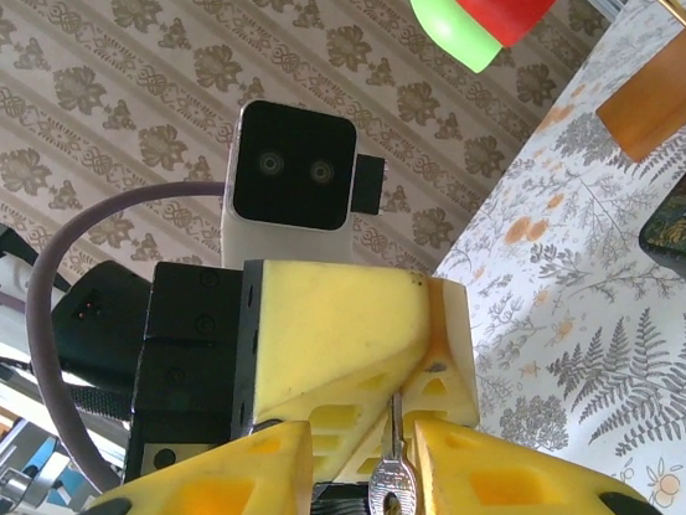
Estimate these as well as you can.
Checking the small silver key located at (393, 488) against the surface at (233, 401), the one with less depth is the small silver key located at (393, 488).
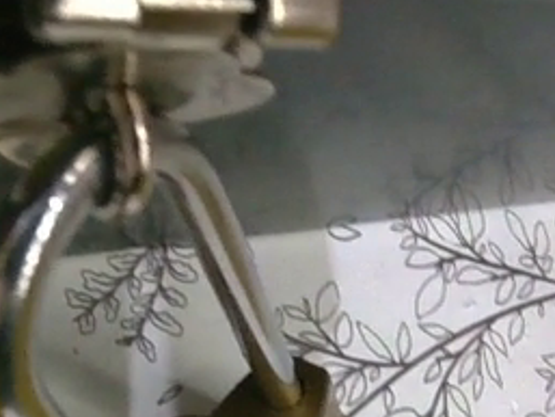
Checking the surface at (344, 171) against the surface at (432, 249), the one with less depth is the surface at (344, 171).
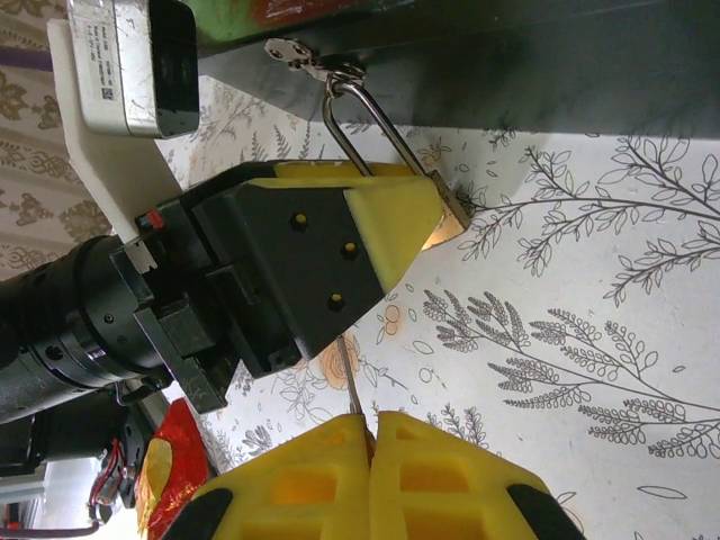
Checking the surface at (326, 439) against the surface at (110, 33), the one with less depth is the surface at (326, 439).
